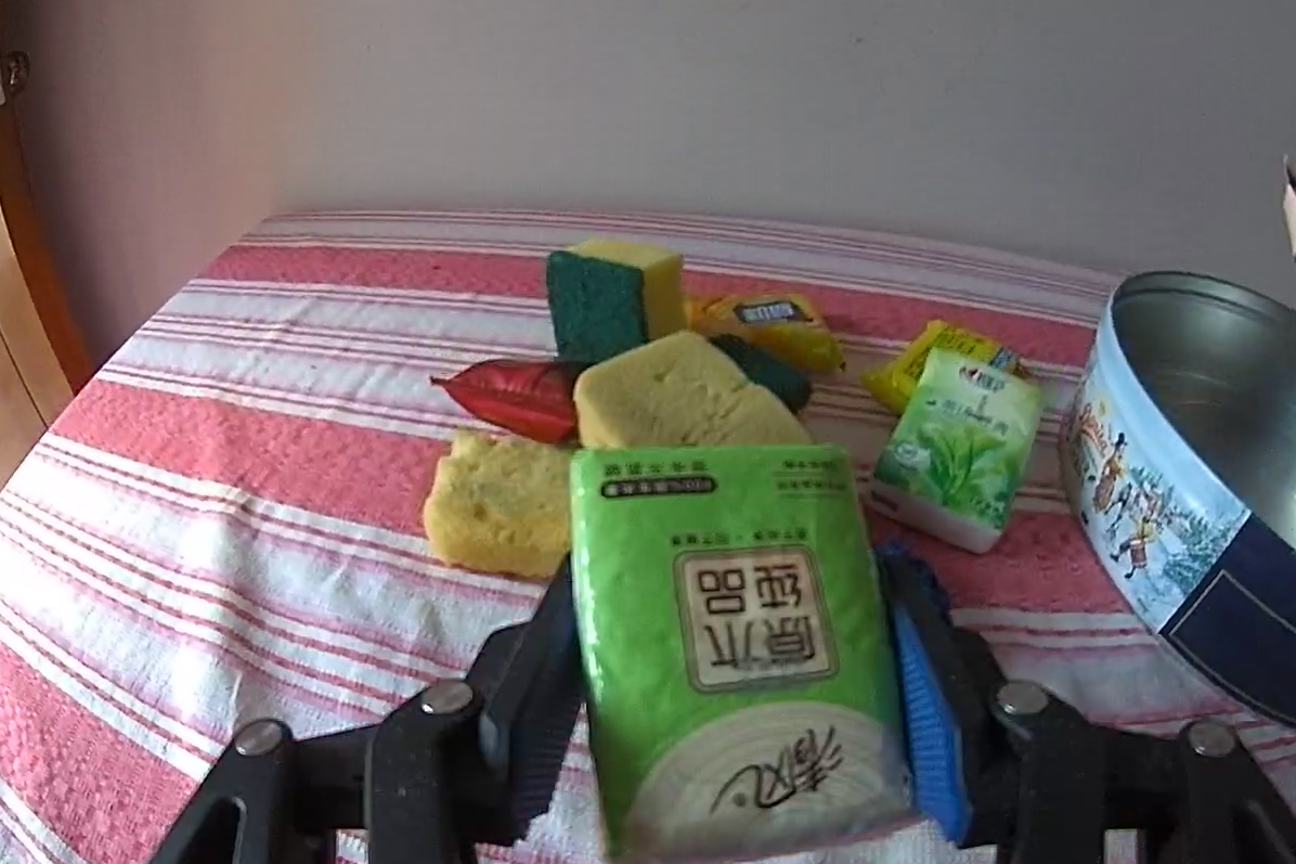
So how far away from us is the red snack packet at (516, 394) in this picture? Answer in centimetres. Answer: 21.8
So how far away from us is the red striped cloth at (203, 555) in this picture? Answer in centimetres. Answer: 19.4
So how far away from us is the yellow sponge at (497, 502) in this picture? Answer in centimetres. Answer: 21.0
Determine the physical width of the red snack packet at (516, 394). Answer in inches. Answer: 1.0
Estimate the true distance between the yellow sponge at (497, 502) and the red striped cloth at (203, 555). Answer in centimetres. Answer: 13.4
